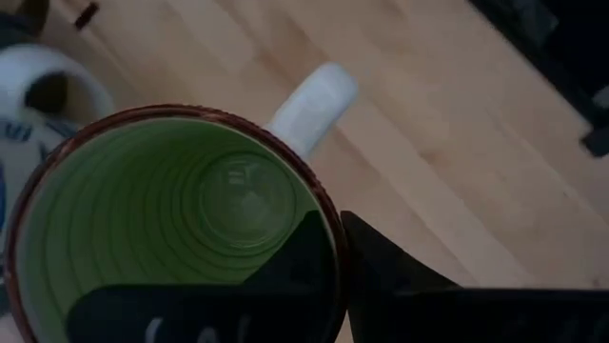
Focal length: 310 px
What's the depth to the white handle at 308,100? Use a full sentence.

The white handle at 308,100 is at a depth of 9.5 cm.

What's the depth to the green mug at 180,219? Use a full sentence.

The green mug at 180,219 is at a depth of 13.8 cm.

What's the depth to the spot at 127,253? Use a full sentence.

The spot at 127,253 is at a depth of 11.9 cm.

